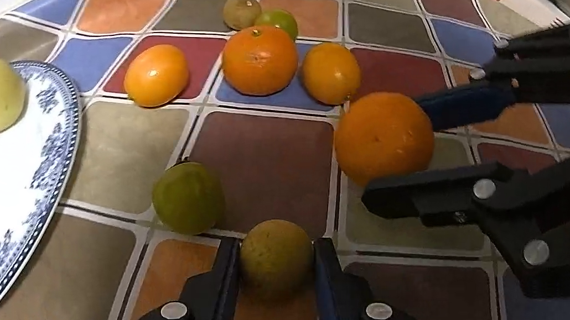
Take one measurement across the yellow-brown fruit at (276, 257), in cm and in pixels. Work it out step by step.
Physical size ≈ 2.8 cm
Edges: (276, 219), (276, 299)
Size in the image = 299 − 219 = 80 px
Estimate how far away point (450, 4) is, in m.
0.291
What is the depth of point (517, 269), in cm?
6.6
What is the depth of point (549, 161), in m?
0.163
